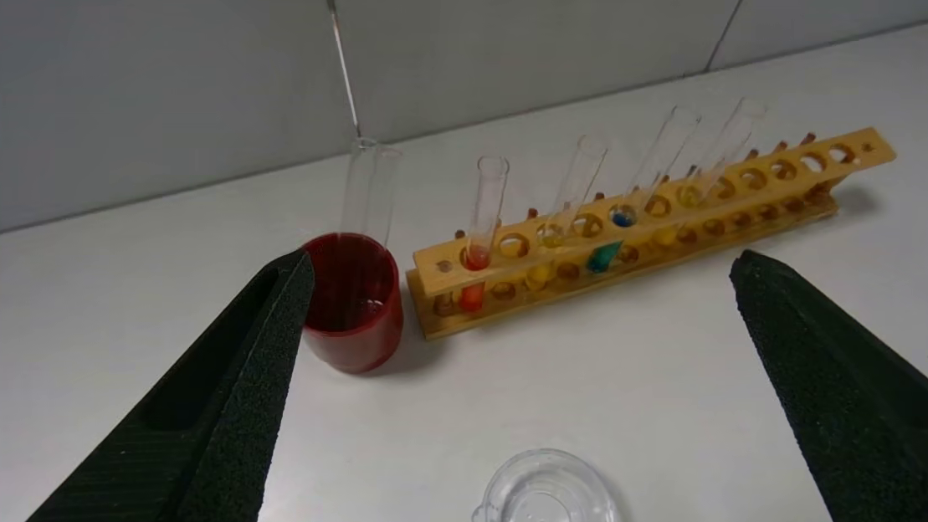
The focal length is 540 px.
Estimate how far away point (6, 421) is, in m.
0.41
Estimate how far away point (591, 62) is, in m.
0.55
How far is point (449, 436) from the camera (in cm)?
41.4
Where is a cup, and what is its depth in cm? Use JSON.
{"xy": [351, 333], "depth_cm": 36.0}
